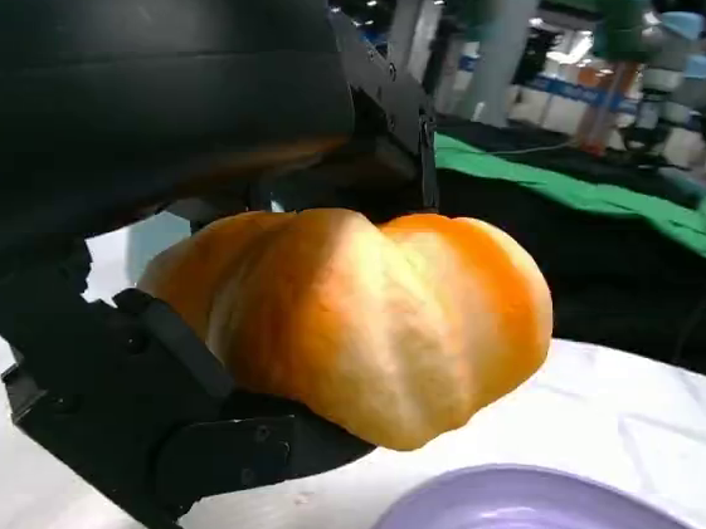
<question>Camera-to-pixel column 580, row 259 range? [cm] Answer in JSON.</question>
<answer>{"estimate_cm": 66.9}</answer>
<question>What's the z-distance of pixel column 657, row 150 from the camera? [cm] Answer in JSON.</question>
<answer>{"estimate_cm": 101.9}</answer>
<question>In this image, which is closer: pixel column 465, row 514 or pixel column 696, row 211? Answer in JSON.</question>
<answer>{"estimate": "pixel column 465, row 514"}</answer>
